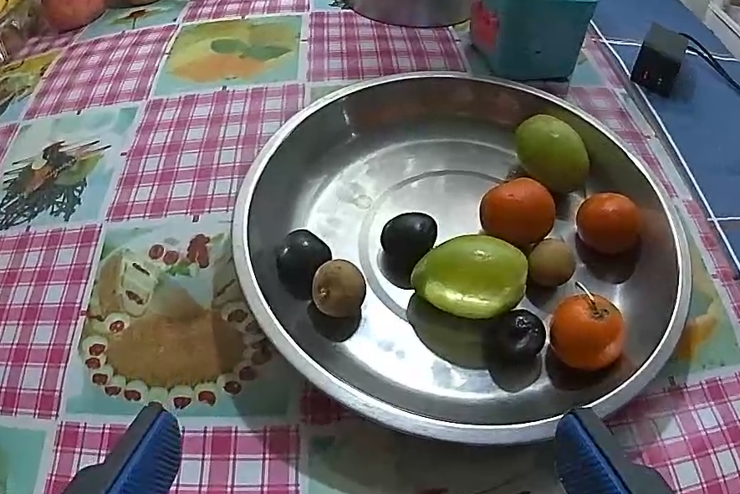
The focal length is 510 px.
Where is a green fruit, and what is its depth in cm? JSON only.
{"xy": [471, 274], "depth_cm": 22.4}
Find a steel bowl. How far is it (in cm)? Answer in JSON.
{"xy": [382, 149], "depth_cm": 30.8}
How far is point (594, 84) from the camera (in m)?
0.362
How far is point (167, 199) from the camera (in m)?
0.289
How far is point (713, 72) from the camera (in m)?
0.388
